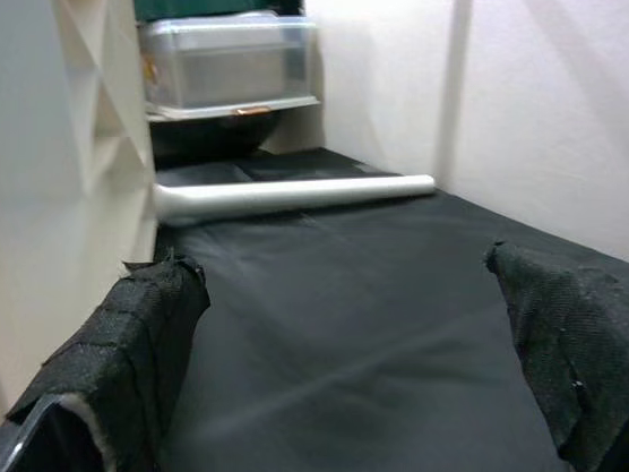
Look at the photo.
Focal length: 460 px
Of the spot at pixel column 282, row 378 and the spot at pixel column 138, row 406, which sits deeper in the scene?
The spot at pixel column 282, row 378

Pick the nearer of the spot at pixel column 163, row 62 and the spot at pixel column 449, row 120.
The spot at pixel column 449, row 120

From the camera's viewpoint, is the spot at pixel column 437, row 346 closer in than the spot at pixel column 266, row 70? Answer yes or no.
Yes

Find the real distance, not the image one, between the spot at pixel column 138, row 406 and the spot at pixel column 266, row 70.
Approx. 0.860 m

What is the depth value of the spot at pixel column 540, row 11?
Approx. 0.534 m

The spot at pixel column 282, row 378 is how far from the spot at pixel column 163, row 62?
Approx. 0.705 m

